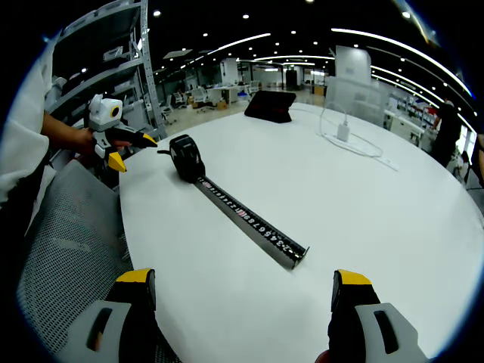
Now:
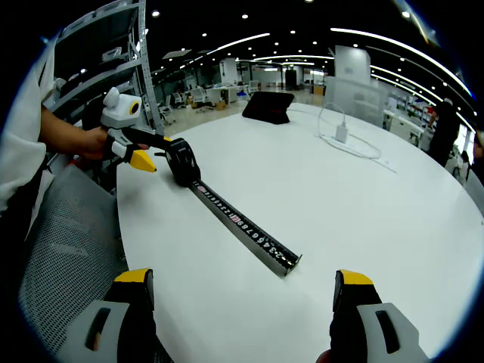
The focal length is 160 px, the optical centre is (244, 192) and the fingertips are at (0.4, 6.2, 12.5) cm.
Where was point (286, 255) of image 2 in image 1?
[294, 248]
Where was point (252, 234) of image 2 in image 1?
[259, 227]
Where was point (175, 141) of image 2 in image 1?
[180, 138]
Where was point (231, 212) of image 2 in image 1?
[237, 206]
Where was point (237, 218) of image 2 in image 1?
[244, 213]
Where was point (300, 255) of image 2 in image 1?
[307, 247]
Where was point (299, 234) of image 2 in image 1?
[304, 228]
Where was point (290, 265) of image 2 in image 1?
[297, 258]
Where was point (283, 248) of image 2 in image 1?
[291, 241]
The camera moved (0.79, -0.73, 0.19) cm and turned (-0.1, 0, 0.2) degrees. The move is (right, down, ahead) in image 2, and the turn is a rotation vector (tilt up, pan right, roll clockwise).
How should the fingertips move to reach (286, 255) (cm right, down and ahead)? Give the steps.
In image 1: (294, 248)
Lens distortion: small
With the camera's turn undone = (294, 248) rotated by (0.1, 0, -0.2) degrees = (294, 248)
Disparity in x = 294 - 286 = 8 px, too small to triangulate
Depth ≈ 16.0 cm
Right of the camera ≈ 4.6 cm
Down from the camera ≈ 6.8 cm
From the fingertips = (right, down, depth) - fingertips = (4.6, 6.8, 16.0) - (0.4, 6.2, 12.5) = (4.2, 0.6, 3.5) cm
Would the fingertips close on that exact spot? no
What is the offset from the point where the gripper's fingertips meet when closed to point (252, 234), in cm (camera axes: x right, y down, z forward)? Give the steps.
In image 1: (259, 227)
Lens distortion: small
With the camera's turn undone = (259, 227) rotated by (0.1, 0, -0.2) degrees = (259, 227)
Disparity in x = 259 - 252 = 7 px, too small to triangulate
Depth ≈ 18.8 cm
Right of the camera = (x - centre x) * depth / focal length = (252 - 244) * 18.8 / 160 = 0.9 cm
Down from the camera = (y - centre y) * depth / focal length = (234 - 192) * 18.8 / 160 = 4.9 cm
From the fingertips = (right, down, depth) - fingertips = (0.9, 4.9, 18.8) - (0.4, 6.2, 12.5) = (0.5, -1.3, 6.3) cm
Would the fingertips close on that exact spot? no
